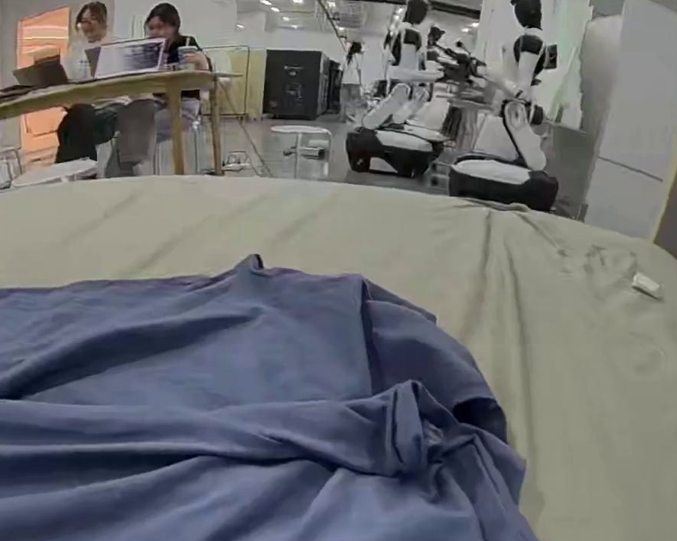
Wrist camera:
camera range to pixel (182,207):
71 centimeters
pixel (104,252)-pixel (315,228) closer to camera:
pixel (104,252)
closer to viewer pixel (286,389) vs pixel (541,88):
pixel (286,389)
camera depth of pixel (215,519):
17 centimeters
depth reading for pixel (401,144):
342 centimeters
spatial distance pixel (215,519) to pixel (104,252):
45 centimeters
